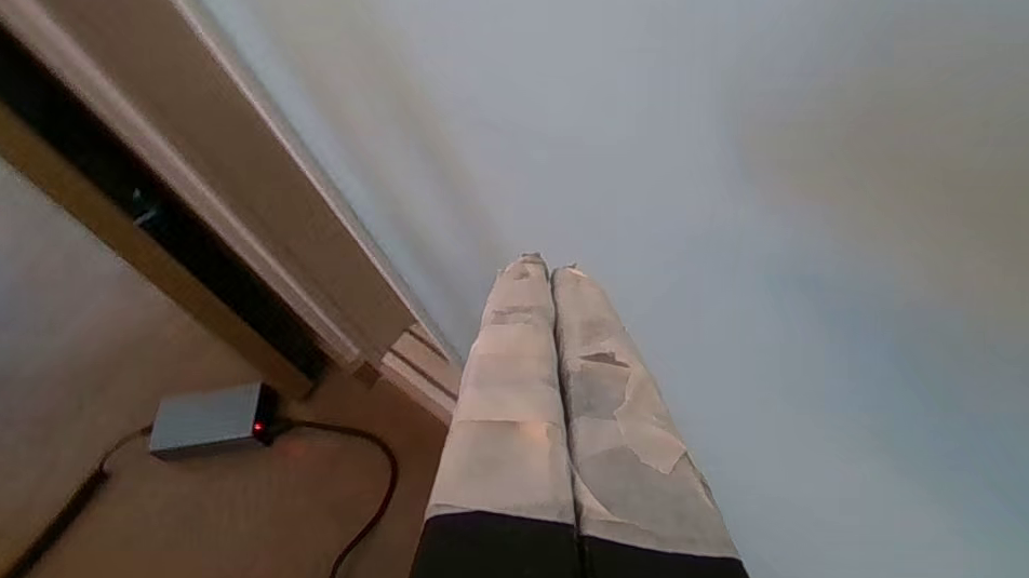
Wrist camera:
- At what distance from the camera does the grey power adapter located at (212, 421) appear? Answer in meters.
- 1.185 m
